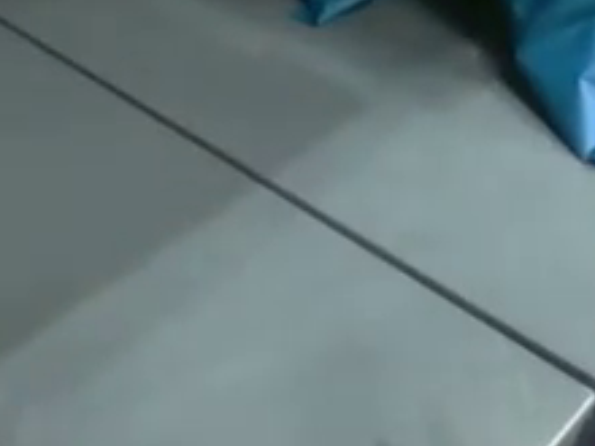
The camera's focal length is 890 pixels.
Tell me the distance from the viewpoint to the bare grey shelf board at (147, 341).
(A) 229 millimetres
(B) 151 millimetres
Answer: (A)
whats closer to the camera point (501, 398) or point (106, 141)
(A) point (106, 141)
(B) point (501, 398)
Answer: (B)
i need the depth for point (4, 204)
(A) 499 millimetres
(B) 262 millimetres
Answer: (B)
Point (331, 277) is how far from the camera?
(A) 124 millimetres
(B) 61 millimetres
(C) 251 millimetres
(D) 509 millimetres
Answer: (C)
